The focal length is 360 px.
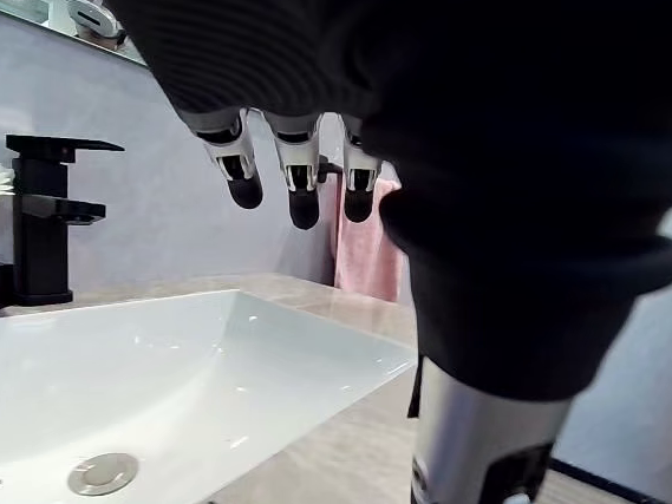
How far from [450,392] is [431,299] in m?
0.020

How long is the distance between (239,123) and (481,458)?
4.21 inches

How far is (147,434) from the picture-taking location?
1.257 ft

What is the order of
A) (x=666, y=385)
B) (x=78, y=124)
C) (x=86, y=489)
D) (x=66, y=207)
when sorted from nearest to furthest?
(x=86, y=489) < (x=66, y=207) < (x=78, y=124) < (x=666, y=385)

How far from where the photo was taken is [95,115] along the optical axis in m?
0.479

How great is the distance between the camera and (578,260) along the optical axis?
0.167ft

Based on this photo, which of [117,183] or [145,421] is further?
[117,183]

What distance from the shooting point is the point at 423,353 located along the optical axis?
7.1cm

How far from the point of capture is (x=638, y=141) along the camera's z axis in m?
0.044

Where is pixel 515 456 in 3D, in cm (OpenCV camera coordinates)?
(3.4, 3.9, 6.6)

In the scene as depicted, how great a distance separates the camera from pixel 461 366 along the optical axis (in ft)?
0.211

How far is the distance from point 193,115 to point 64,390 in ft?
1.262

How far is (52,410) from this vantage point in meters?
0.336

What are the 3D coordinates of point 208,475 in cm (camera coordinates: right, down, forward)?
(-12.2, 21.4, 33.8)

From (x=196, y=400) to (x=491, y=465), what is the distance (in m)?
0.440

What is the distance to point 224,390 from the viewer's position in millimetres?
452

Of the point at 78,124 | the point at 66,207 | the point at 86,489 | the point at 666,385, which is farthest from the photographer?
the point at 666,385

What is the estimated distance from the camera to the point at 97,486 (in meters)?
0.317

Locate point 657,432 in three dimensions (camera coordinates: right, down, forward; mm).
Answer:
(1183, 665, 1258)

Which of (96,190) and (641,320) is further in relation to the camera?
(641,320)

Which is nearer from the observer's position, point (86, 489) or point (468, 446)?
point (468, 446)

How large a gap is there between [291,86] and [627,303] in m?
0.067

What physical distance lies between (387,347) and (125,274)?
15.00 inches
